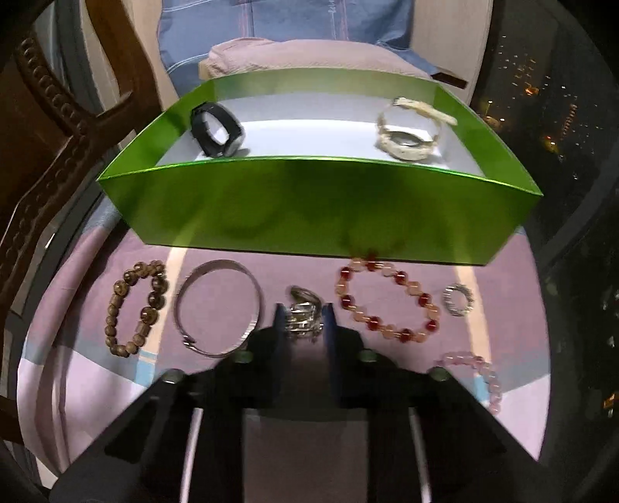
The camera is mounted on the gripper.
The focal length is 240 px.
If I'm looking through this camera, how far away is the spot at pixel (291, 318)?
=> roughly 0.126 m
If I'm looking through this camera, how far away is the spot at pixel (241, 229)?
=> roughly 0.136 m
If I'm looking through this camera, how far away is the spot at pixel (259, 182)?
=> roughly 0.105 m
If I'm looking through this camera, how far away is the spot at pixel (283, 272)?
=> roughly 0.146 m
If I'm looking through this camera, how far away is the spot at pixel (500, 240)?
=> roughly 0.116 m
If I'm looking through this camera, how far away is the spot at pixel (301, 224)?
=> roughly 0.127 m
